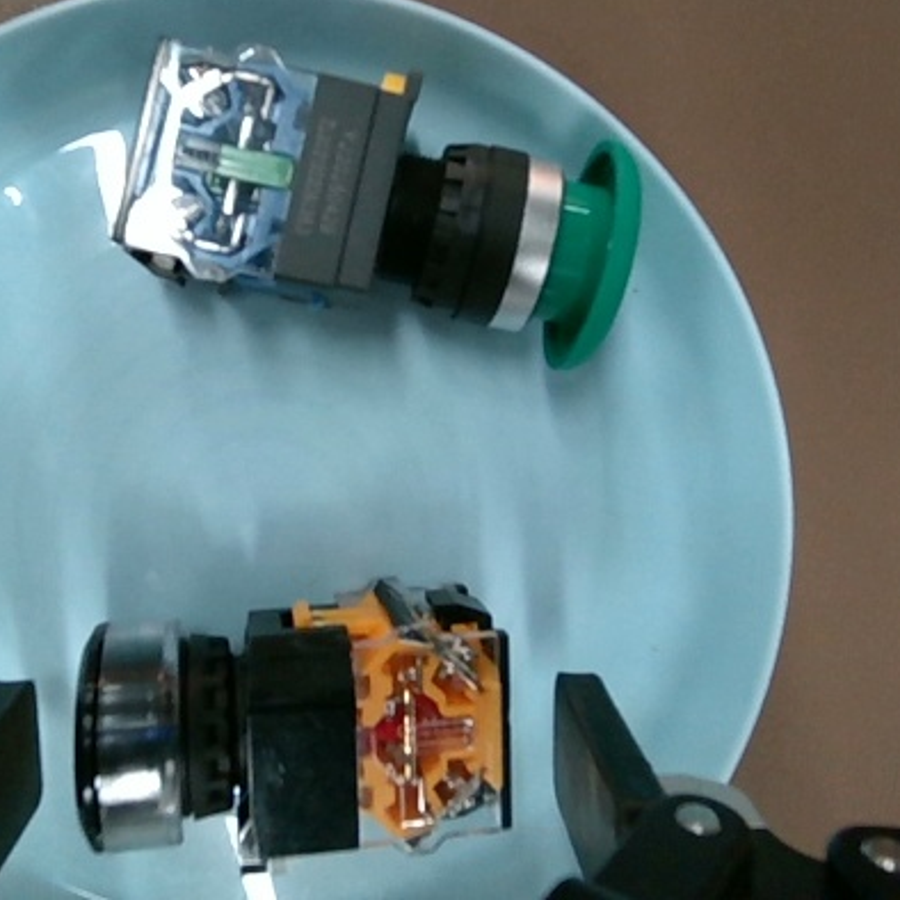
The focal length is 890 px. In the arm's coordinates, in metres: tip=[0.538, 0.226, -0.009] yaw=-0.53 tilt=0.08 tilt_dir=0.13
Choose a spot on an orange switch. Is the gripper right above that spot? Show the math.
Orange switch: at (304, 741)
Going straight down, the gripper lands at: (301, 696)
Gap right in the picture ≈ 0.000 m
Gap up in the picture ≈ 0.006 m, ignoring height (the point only appears below the landing spot because of the viewpoint)
Picture right, in the arm's axes = (cos(yaw), sin(yaw)) = (cos(-0.53), sin(-0.53)) = (0.863, -0.506)
Picture up, in the arm's axes = (-sin(yaw), cos(yaw)) = (0.506, 0.863)
Move = gap right * picture right + gap up * picture up = 0.000 * (0.863, -0.506) + 0.006 * (0.506, 0.863) = (0.003, 0.005) m
New position = tip + move = (0.538, 0.226) + (0.003, 0.005) = (0.541, 0.231) m
Distance to move = sqrt(0.003^2 + 0.005^2) = 0.006 m
Lined up (within 0.02 m)? 0.006 < 0.02, so yes
